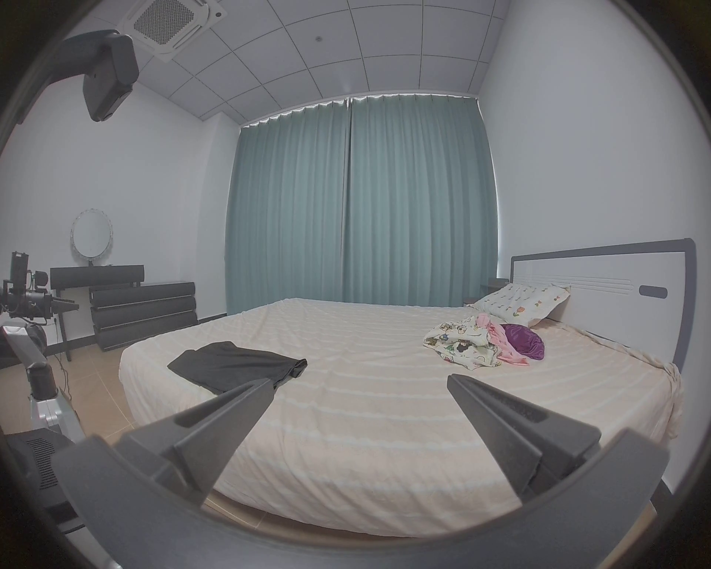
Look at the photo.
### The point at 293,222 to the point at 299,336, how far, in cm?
~171.3 centimetres

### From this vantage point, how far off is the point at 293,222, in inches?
~83.9 inches

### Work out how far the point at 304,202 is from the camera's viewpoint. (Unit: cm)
~208.0 centimetres

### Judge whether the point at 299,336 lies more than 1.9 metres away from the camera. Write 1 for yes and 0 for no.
0

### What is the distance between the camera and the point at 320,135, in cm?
~197.1 centimetres

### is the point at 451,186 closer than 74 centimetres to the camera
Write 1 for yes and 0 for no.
0

